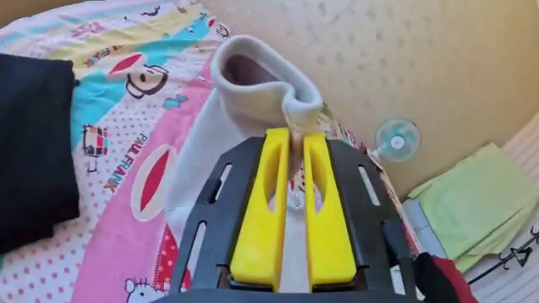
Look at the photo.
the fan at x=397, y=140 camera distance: 2.1 metres
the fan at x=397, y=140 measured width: 0.4 metres
